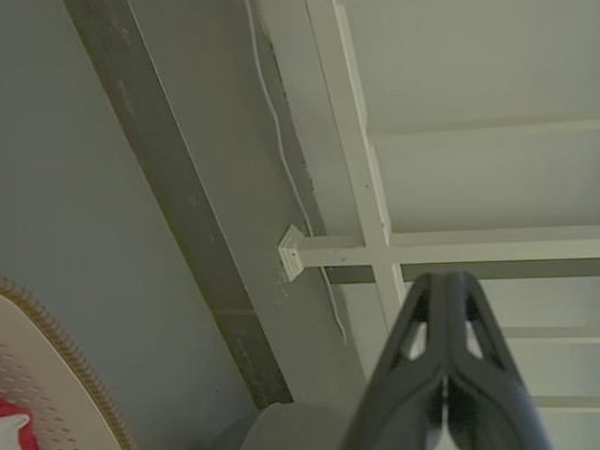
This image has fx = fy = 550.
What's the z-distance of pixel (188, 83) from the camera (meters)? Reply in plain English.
In this image, the depth of pixel (188, 83) is roughly 0.742 meters.

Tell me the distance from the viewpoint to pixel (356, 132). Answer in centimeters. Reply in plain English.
Measured from the camera, pixel (356, 132) is 78.4 centimeters away.

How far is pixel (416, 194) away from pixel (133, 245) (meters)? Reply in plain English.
Measured point to point, pixel (416, 194) and pixel (133, 245) are 0.571 meters apart.

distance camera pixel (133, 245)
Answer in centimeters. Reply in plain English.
The distance between the lens and pixel (133, 245) is 73.8 centimeters.

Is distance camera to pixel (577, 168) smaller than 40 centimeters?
no

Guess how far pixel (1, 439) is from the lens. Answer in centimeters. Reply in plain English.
Pixel (1, 439) sits 45.3 centimeters from the camera.

